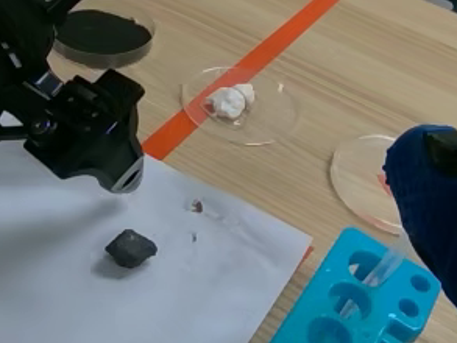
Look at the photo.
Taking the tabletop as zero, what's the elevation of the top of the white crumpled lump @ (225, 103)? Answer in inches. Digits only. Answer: 0.6
